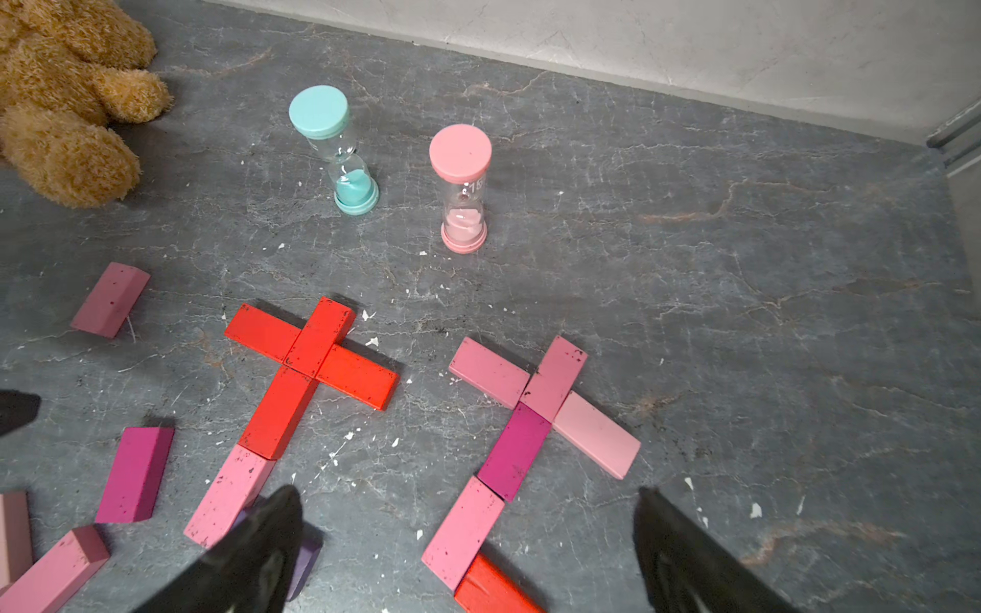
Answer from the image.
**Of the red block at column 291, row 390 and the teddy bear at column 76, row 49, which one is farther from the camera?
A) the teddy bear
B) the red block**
A

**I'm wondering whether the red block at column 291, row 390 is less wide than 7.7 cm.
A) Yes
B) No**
A

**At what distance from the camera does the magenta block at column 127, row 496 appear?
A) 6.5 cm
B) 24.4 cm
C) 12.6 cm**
B

